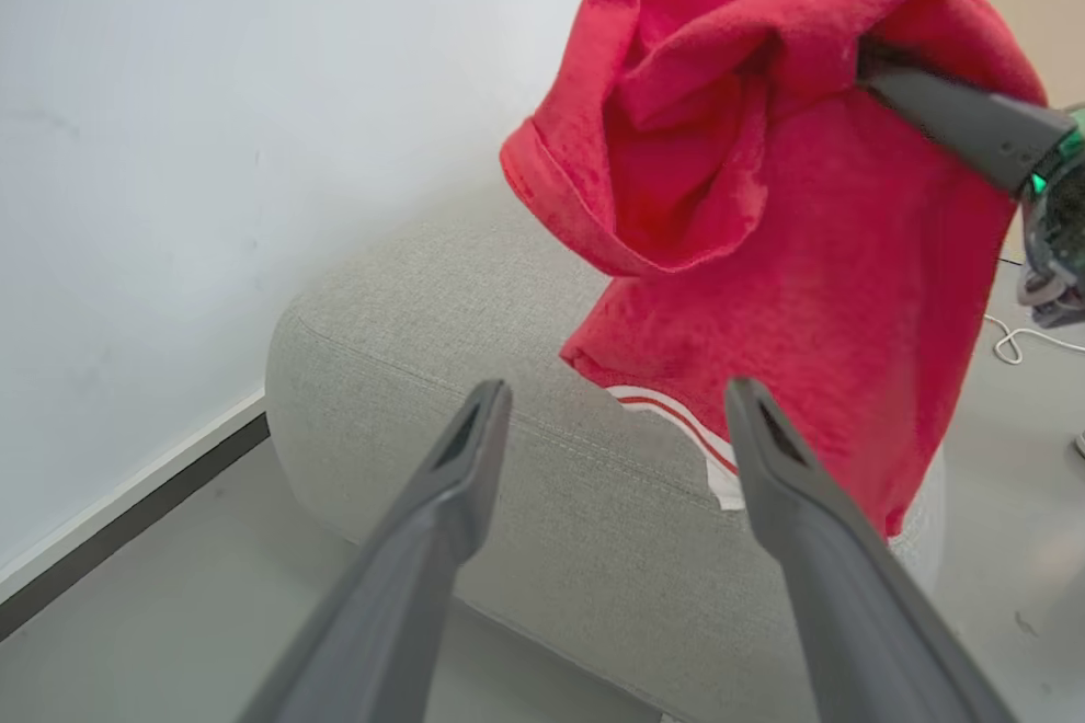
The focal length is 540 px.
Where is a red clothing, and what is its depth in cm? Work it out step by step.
Pixel: (792, 231)
Edge pixels: (561, 67), (988, 288)
Size in the image = √((988 − 561)² + (288 − 67)²) = 481 px
Actual size ≈ 16.5 cm
Distance from the camera = focal length × actual size ÷ size in the image = 540 × 16.5 ÷ 481 = 18.5 cm
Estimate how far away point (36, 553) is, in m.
0.50
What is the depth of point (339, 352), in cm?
41.0
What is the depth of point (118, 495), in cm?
55.7
